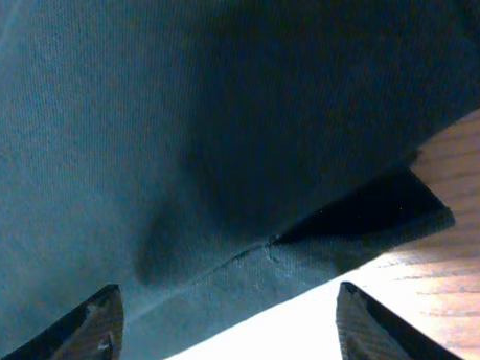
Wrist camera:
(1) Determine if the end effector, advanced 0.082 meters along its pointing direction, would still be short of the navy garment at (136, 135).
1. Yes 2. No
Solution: 2. No
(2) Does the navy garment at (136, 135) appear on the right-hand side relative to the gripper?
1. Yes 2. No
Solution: 2. No
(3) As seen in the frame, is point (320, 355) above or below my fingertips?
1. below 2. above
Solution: 1. below
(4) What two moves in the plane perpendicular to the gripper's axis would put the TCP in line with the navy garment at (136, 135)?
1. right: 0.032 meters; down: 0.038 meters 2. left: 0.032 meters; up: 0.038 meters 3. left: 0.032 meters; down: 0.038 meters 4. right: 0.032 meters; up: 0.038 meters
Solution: 2. left: 0.032 meters; up: 0.038 meters
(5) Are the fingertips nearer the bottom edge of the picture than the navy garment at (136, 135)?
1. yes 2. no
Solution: 1. yes
